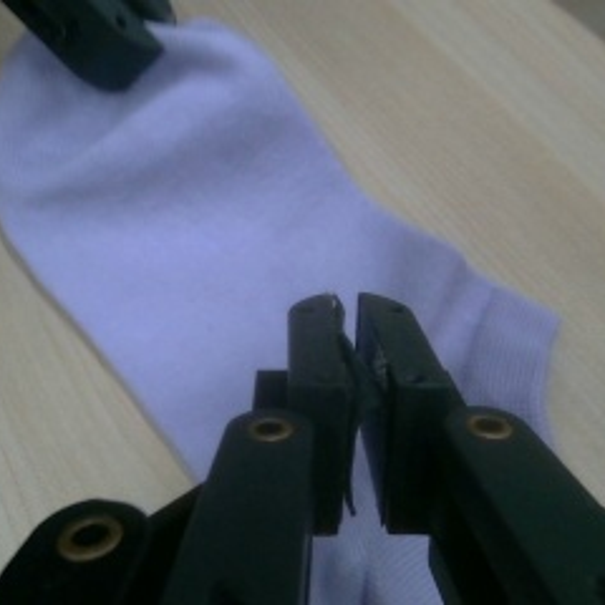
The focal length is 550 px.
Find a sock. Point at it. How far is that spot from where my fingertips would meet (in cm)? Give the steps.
Where the fingertips would meet: at (336, 344), depth ≈ 11.2 cm
Sock: at (190, 215), depth ≈ 15.8 cm
Ahead = object depth − fingertip depth = 15.8 − 11.2 = 4.6 cm
Right of the fingertips ≈ -3.9 cm
Down from the fingertips ≈ -3.4 cm
Straight-line distance = √(ahead² + right² + down²) = √(4.6² + (-3.9)² + (-3.4)²) = 6.9 cm
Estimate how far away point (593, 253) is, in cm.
15.7
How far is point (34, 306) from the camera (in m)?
0.145
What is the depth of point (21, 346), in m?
0.141
